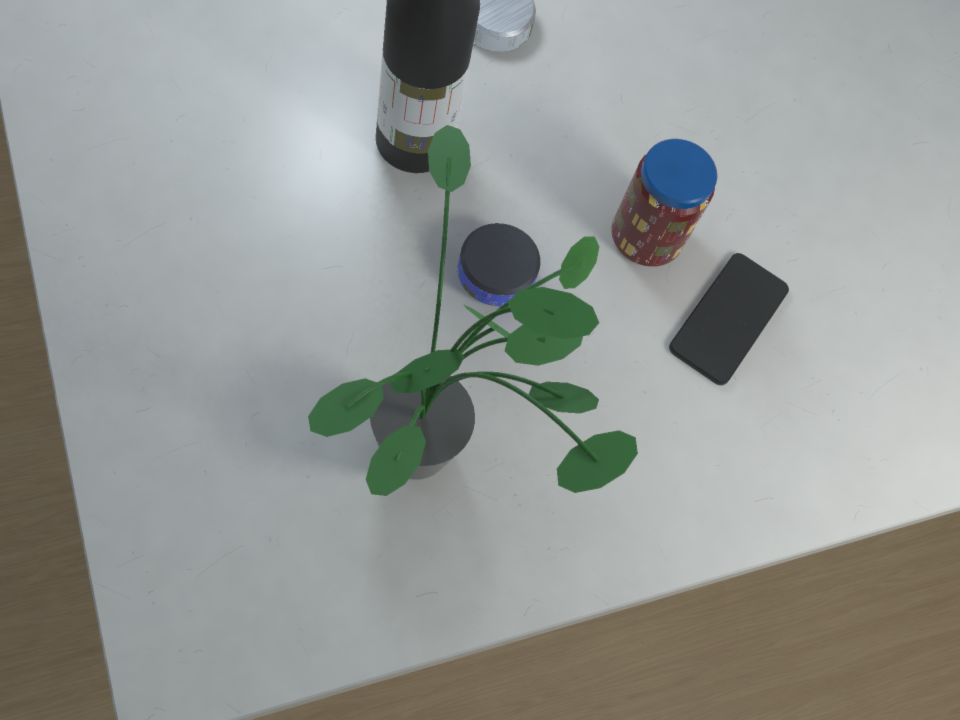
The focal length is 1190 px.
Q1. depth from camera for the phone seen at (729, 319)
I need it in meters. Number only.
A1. 1.28

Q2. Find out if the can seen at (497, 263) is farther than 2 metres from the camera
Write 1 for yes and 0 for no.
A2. 0

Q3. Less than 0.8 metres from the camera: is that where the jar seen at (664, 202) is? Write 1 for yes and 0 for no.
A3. 0

